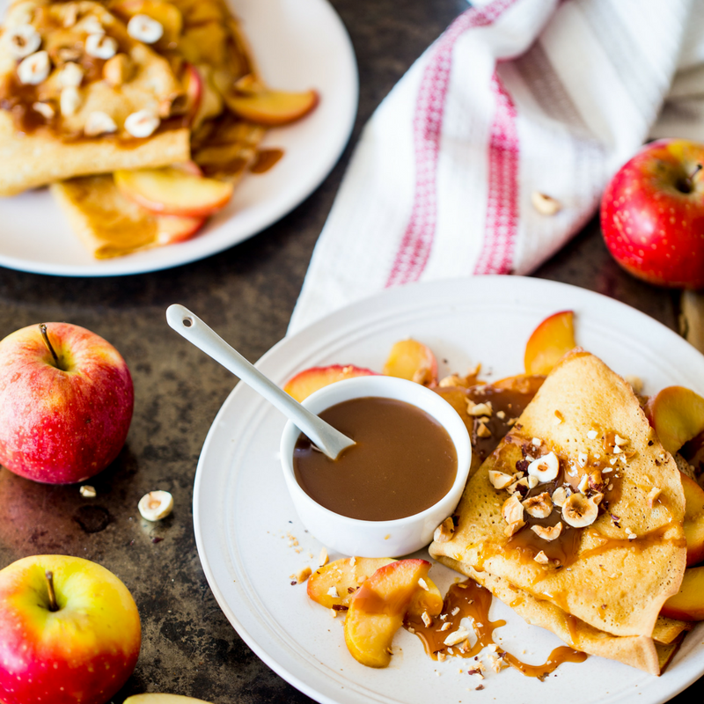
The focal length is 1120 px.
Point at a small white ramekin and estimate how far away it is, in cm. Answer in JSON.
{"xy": [377, 530], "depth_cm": 49.0}
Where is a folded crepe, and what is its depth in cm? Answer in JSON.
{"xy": [580, 517], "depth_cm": 48.9}
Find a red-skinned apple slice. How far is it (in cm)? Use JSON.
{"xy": [355, 578], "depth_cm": 50.5}
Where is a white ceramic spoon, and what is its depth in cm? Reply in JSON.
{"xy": [256, 379], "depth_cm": 50.6}
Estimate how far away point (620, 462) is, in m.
0.505
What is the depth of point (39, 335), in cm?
54.6
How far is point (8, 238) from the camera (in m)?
0.677
